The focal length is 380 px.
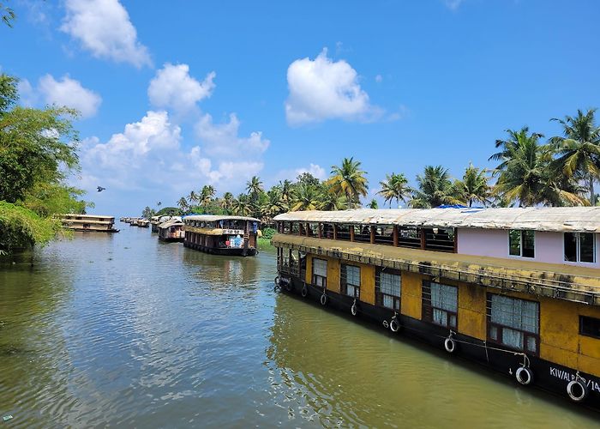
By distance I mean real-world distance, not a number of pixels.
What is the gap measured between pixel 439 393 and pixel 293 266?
1593cm

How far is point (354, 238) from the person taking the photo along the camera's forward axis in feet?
70.6

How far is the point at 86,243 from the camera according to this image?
67.6 meters

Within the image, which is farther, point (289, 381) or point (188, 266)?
point (188, 266)

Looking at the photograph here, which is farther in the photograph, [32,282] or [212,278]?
[212,278]

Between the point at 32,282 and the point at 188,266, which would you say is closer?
the point at 32,282

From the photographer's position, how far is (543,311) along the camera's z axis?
11.9 meters

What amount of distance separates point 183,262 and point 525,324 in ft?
129

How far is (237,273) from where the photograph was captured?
3744cm

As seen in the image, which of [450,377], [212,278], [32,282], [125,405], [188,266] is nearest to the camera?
[125,405]

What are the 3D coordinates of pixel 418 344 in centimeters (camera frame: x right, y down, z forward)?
(510, 558, 1648)

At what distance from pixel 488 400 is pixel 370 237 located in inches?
383

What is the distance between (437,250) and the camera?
16.5 m

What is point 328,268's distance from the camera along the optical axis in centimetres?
2266

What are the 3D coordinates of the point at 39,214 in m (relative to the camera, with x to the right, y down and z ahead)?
(-21.91, 0.04, 32.31)

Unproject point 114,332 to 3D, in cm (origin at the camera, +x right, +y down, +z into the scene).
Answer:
(-869, 552, 1797)

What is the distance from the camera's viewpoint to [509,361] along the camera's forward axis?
12.8 meters

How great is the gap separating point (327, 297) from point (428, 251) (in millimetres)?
7938

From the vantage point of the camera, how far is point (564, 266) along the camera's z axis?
11.9m

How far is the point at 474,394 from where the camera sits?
1232 centimetres

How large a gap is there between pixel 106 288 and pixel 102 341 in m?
12.6

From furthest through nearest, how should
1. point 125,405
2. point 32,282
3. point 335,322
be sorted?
point 32,282
point 335,322
point 125,405

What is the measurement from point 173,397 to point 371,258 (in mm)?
10356
